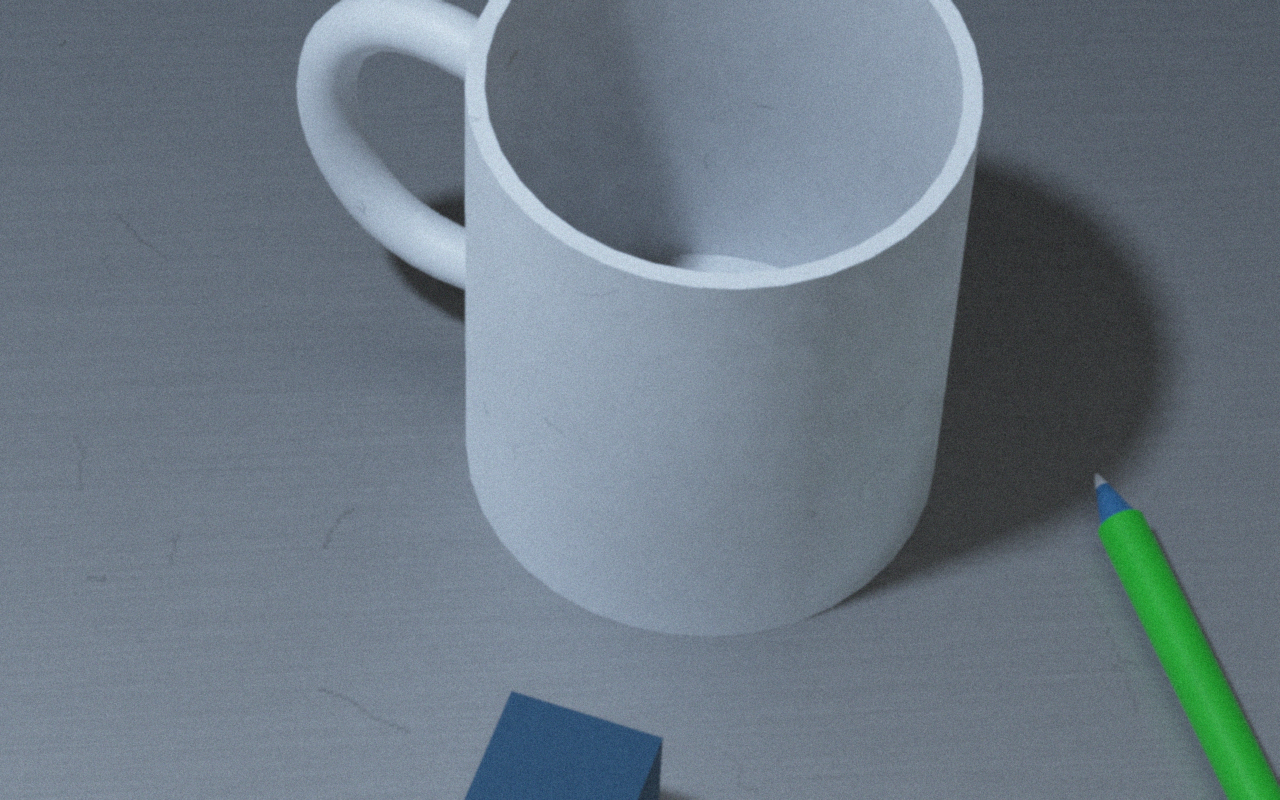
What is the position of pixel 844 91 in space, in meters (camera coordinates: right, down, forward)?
(0.034, -0.051, 0.781)

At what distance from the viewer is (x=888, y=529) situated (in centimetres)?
78.5

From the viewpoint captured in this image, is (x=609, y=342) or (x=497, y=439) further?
(x=497, y=439)

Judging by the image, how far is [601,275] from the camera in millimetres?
714

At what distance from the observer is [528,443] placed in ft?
2.50

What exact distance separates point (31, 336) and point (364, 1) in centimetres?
9.9

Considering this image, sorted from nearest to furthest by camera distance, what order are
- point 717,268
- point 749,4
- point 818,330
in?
point 818,330 → point 749,4 → point 717,268

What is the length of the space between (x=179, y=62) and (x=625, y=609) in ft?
0.47

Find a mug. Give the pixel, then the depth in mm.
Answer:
[668,377], 728 mm

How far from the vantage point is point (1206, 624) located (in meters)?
0.79

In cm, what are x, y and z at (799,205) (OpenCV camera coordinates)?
(2.7, -3.3, 81.0)

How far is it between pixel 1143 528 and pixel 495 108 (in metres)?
0.13

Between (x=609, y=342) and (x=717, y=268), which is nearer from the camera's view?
(x=609, y=342)

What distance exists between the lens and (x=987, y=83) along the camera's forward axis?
0.86m

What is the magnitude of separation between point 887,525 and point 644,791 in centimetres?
7.1

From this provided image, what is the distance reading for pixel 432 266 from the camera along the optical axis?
800 mm

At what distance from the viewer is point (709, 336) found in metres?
0.72

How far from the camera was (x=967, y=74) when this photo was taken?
73.5 centimetres
